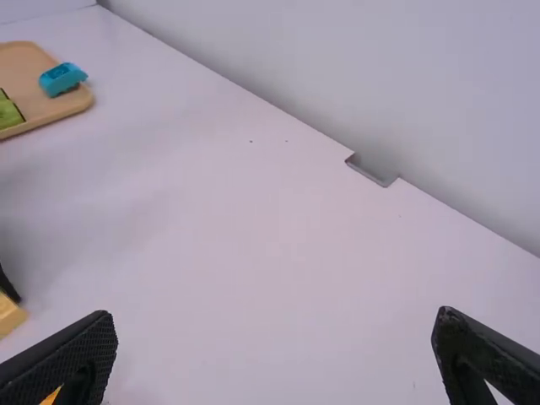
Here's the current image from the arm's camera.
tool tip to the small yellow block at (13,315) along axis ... 12.3 centimeters
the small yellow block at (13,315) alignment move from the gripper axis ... Left: 20.4 centimeters / down: 11.7 centimeters
